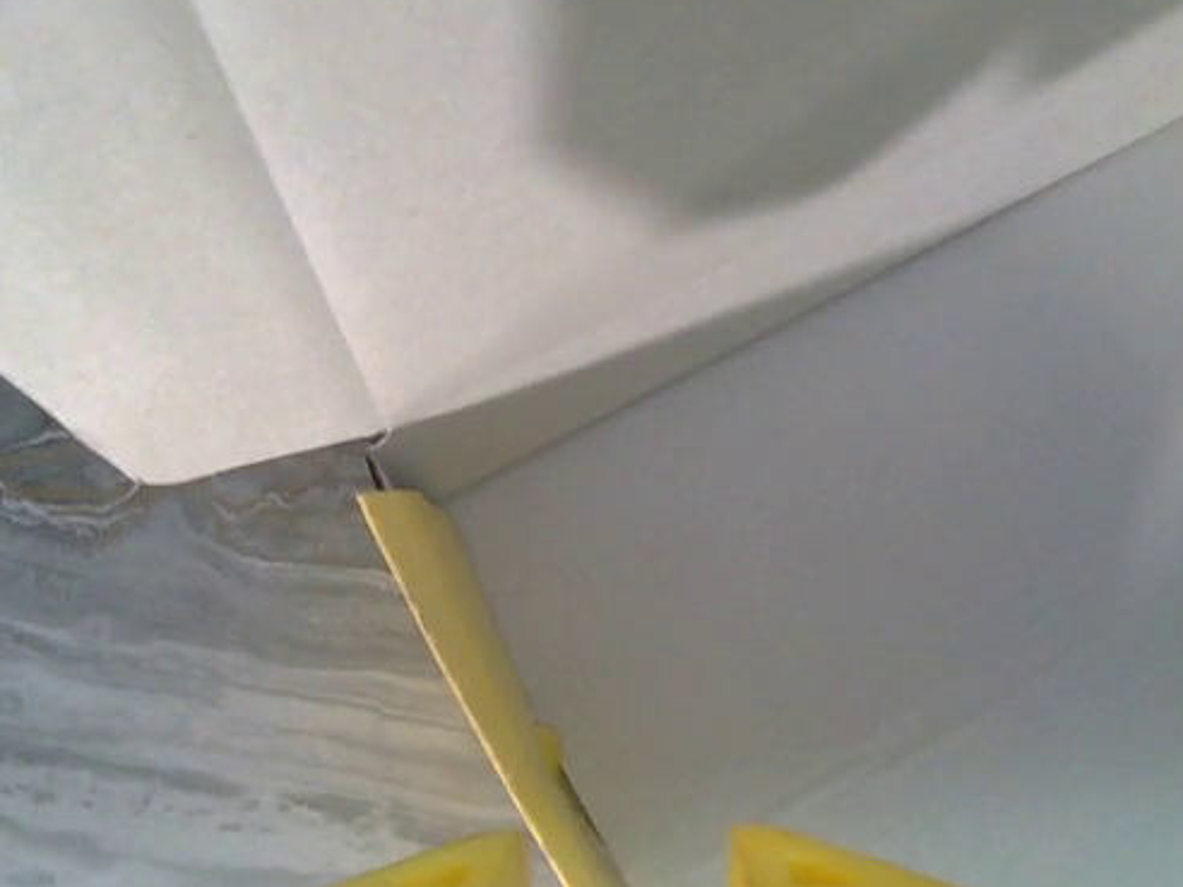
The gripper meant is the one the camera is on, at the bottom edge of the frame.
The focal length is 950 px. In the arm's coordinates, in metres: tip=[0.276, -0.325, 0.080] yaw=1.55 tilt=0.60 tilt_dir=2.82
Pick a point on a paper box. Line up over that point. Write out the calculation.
Paper box: pixel (849, 337)
Going straight down, the gripper lands at: (555, 799)
Error right in the image ≈ 0.054 m
Error up in the image ≈ 0.078 m
Image right, in the arm's axes = (cos(yaw), sin(yaw)) = (cos(1.55), sin(1.55)) = (0.021, 1.000)
Image up, in the arm's axes = (-sin(yaw), cos(yaw)) = (-1.000, 0.021)
Move = error right × image right + error up × image up = 0.054 × (0.021, 1.000) + 0.078 × (-1.000, 0.021) = (-0.077, 0.056) m
New position = tip + move = (0.276, -0.325) + (-0.077, 0.056) = (0.199, -0.269) m
Distance to move = √((-0.077)² + 0.056²) = 0.095 m
Lined up before the move (within 0.02 m)? 0.095 ≥ 0.02, so no
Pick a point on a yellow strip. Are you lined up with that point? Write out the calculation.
Yellow strip: pixel (417, 537)
Going straight down, the gripper lands at: (555, 799)
Error right in the image ≈ -0.021 m
Error up in the image ≈ 0.040 m
Image right, in the arm's axes = (cos(yaw), sin(yaw)) = (cos(1.55), sin(1.55)) = (0.021, 1.000)
Image up, in the arm's axes = (-sin(yaw), cos(yaw)) = (-1.000, 0.021)
Move = error right × image right + error up × image up = -0.021 × (0.021, 1.000) + 0.040 × (-1.000, 0.021) = (-0.040, -0.020) m
New position = tip + move = (0.276, -0.325) + (-0.040, -0.020) = (0.236, -0.345) m
Distance to move = √((-0.040)² + (-0.020)²) = 0.045 m
Lined up (within 0.02 m)? 0.045 ≥ 0.02, so no
